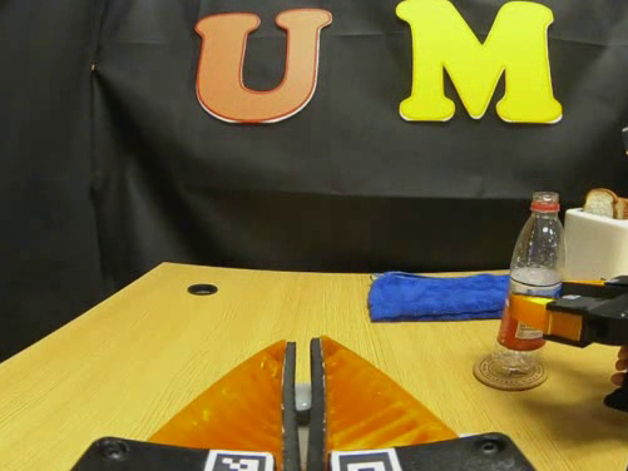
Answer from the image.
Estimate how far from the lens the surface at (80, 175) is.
80.1 cm.
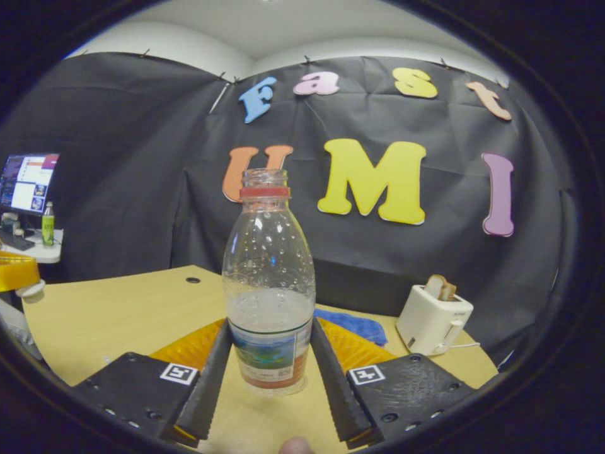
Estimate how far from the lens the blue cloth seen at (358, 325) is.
50.5 cm.
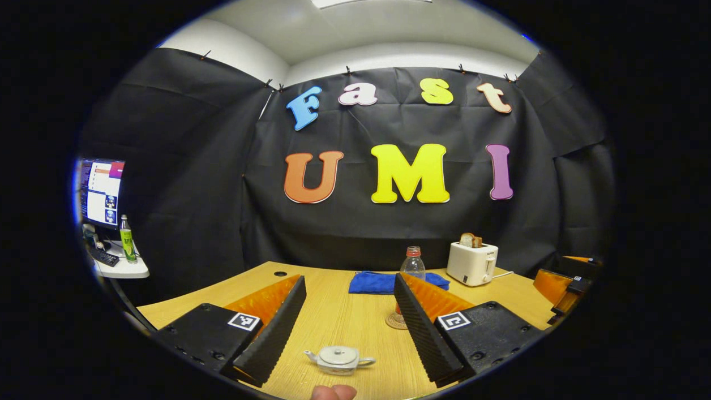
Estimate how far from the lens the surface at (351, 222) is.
75.5 cm.
